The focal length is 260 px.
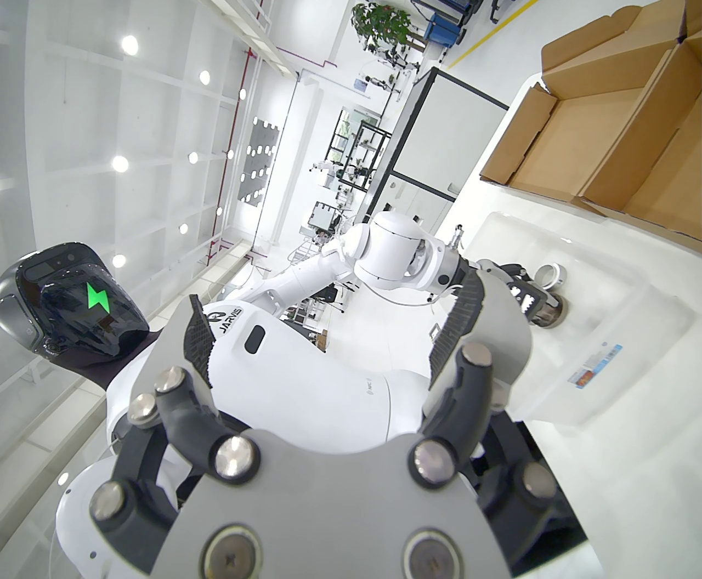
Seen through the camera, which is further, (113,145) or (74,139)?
(113,145)

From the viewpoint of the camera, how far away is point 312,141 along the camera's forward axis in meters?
6.00

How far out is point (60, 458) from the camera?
3.34 m

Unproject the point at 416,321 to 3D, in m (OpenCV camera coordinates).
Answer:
(0.750, 0.378, 2.471)

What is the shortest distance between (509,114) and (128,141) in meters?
4.70

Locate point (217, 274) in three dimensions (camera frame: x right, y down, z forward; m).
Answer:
(-2.877, -0.160, 6.404)

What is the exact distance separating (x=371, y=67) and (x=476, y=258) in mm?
6655

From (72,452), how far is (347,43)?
8560 mm

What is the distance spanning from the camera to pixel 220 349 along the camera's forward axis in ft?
1.29

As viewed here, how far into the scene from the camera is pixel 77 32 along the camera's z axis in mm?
2415

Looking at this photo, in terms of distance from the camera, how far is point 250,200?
254.46 inches

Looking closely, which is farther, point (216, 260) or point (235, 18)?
point (216, 260)

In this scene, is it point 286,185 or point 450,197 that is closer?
point 450,197

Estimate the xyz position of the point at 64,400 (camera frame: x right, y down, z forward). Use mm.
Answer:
(-4093, 1799, 3806)

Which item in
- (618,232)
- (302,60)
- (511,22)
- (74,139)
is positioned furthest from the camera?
(302,60)

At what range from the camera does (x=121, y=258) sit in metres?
4.28

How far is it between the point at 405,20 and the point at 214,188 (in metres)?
4.80

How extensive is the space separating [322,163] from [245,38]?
2.68 metres

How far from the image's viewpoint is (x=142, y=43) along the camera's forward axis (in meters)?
3.15

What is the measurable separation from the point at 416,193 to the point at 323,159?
558.3 centimetres

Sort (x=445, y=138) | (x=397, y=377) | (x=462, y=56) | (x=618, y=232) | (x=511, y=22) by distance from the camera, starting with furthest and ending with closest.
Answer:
1. (x=462, y=56)
2. (x=511, y=22)
3. (x=445, y=138)
4. (x=397, y=377)
5. (x=618, y=232)

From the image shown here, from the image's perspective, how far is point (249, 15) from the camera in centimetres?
417.9

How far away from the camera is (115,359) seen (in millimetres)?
451
